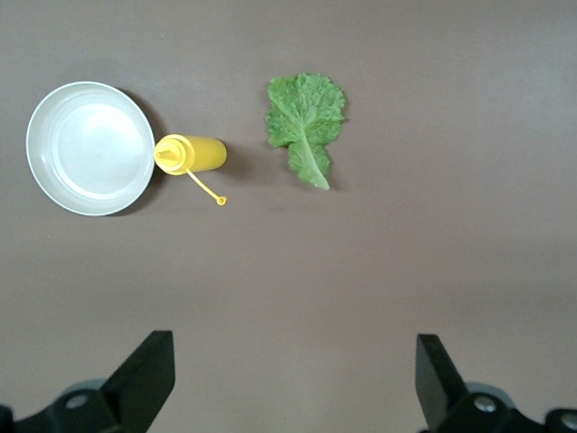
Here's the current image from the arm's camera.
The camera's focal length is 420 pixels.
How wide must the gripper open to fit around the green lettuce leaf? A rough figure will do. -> approx. 107 mm
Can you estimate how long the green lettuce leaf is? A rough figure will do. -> approx. 156 mm
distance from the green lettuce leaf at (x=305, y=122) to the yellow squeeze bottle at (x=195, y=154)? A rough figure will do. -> approx. 170 mm
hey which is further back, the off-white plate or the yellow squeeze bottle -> the off-white plate
